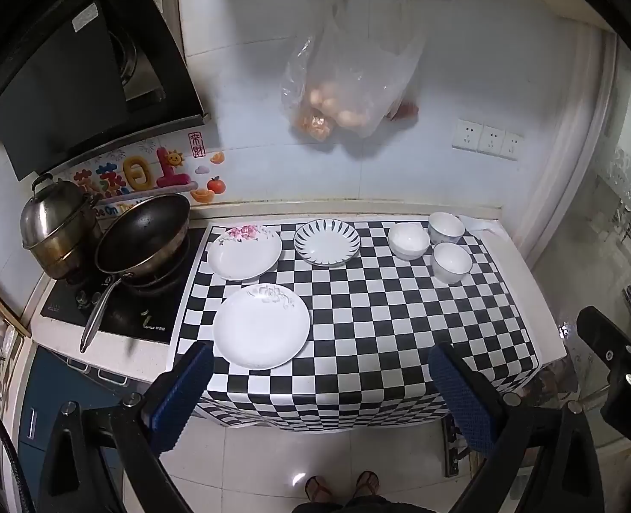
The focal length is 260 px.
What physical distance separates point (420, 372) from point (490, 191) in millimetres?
671

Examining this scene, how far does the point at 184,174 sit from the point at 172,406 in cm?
81.4

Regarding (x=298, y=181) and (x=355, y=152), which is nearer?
(x=355, y=152)

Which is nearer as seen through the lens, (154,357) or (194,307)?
(154,357)

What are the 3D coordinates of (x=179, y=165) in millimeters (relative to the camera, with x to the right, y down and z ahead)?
(-424, -287, 707)

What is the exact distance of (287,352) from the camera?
50.6 centimetres

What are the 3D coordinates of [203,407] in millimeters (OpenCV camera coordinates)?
(-274, 364, 519)

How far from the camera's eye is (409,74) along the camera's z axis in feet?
1.425

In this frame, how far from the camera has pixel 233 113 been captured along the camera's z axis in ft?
1.970

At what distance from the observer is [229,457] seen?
0.910 meters

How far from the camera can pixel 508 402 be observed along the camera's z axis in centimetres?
6.2

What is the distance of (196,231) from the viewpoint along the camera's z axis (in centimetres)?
77.2

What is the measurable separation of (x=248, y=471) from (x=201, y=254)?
0.991 metres

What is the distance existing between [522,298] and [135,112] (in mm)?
1153

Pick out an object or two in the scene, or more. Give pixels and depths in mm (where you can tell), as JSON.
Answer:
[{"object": "lidded steel steamer pot", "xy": [57, 228]}, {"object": "plain white bowl", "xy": [407, 239], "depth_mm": 674}, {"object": "dark wok", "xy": [142, 232], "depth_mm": 682}, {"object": "black cooktop", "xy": [117, 305], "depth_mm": 579}, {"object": "dark-rimmed white bowl", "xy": [450, 262], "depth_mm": 601}]

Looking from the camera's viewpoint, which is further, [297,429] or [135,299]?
[297,429]

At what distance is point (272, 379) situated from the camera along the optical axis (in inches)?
18.45

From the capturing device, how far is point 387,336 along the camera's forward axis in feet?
1.733
